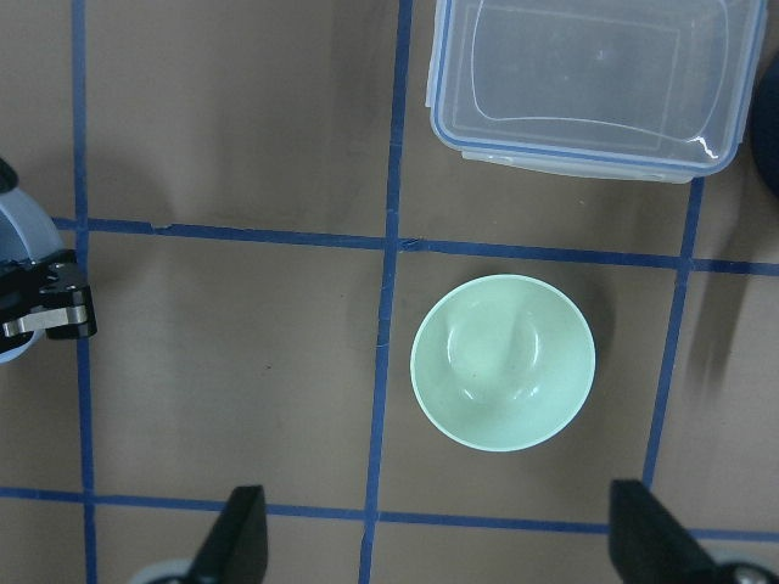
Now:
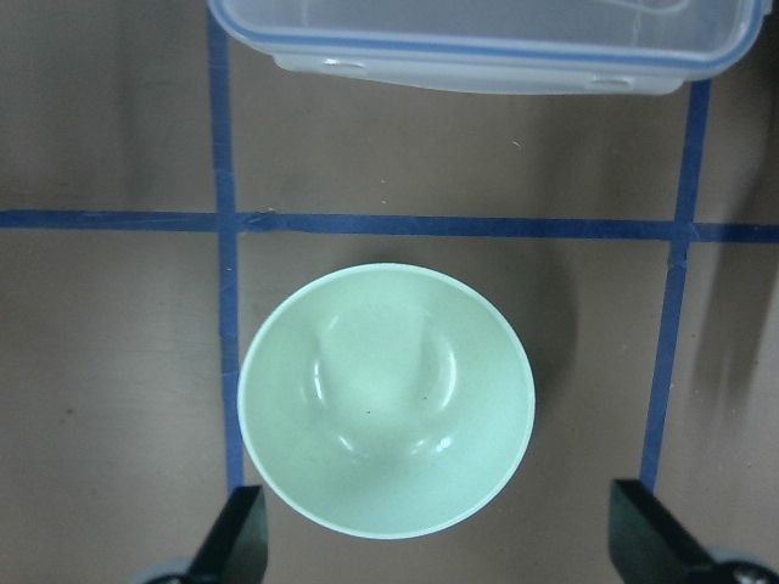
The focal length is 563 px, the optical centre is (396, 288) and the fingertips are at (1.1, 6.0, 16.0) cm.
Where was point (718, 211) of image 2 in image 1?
[708, 251]
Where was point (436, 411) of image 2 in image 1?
[521, 375]
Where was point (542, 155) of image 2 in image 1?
[598, 210]
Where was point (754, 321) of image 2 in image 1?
[729, 325]
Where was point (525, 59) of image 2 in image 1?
[605, 163]
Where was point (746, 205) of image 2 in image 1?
[725, 248]
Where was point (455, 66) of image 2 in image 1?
[565, 164]
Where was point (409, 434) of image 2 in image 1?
[502, 390]
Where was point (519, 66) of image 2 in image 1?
[601, 166]
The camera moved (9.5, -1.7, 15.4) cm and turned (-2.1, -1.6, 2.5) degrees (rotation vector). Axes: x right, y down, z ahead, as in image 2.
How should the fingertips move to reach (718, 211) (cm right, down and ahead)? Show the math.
In image 1: (708, 251)
Lens distortion: small, but the shift is too small to rely on once the turn is undone
Depth by eye ≈ 28.9 cm
Right of the camera = (x - centre x) * depth / focal length = (718 - 396) * 28.9 / 563 = 16.5 cm
Down from the camera = (y - centre y) * depth / focal length = (211 - 288) * 28.9 / 563 = -4.0 cm
From the fingertips = (right, down, depth) - fingertips = (16.5, -4.0, 28.9) - (1.1, 6.0, 16.0) = (15.4, -10.0, 12.9) cm
If I closed now, would that point be between the fingertips? no
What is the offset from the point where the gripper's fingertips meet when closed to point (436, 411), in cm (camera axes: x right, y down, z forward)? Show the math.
In image 1: (521, 375)
Lens distortion: small
With the camera's turn undone = (521, 375) rotated by (2.1, 1.6, -2.5) degrees = (540, 349)
Disparity in x = 540 - 436 = 104 px
Pixels from centre = 540 - 396 = 144 px
Depth = (focal length * move right - pixels from centre * move ahead) / disparity = (563 * 9.5 - 144 * 15.4) / 104 = (5348.5 - 2217.6) / 104 = 3130.9 / 104 = 30.1 cm
Right of the camera = (x - centre x) * depth / focal length = (436 - 396) * 30.1 / 563 = 2.1 cm
Down from the camera = (y - centre y) * depth / focal length = (411 - 288) * 30.1 / 563 = 6.6 cm
From the fingertips = (right, down, depth) - fingertips = (2.1, 6.6, 30.1) - (1.1, 6.0, 16.0) = (1.0, 0.6, 14.1) cm
If I closed now, would that point be between the fingertips? no
